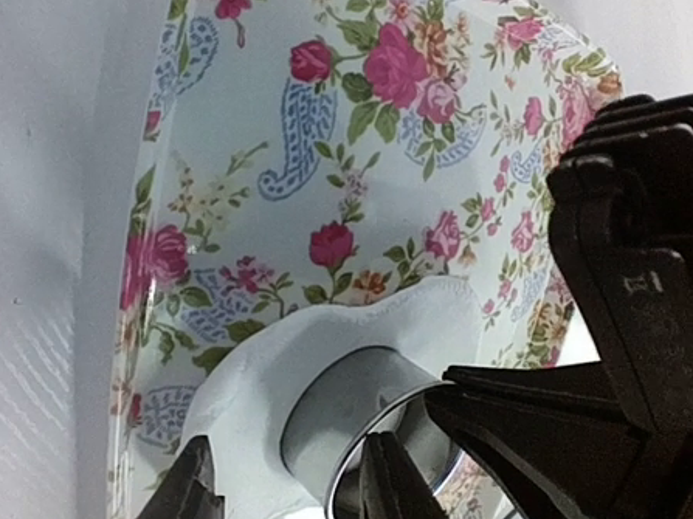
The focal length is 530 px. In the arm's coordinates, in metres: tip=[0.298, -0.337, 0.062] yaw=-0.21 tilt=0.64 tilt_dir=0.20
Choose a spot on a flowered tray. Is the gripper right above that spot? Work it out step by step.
Flowered tray: at (368, 104)
Where the gripper would land: (184, 344)
Error right in the image ≈ 0.059 m
Error up in the image ≈ 0.063 m
Image right, in the arm's axes = (cos(yaw), sin(yaw)) = (cos(-0.21), sin(-0.21)) = (0.978, -0.208)
Image up, in the arm's axes = (-sin(yaw), cos(yaw)) = (0.208, 0.978)
Move = error right × image right + error up × image up = 0.059 × (0.978, -0.208) + 0.063 × (0.208, 0.978) = (0.071, 0.049) m
Goal = tip + move = (0.298, -0.337) + (0.071, 0.049) = (0.369, -0.288) m
Length of the move = √(0.071² + 0.049²) = 0.086 m
Lined up (within 0.02 m)? 0.086 ≥ 0.02, so no
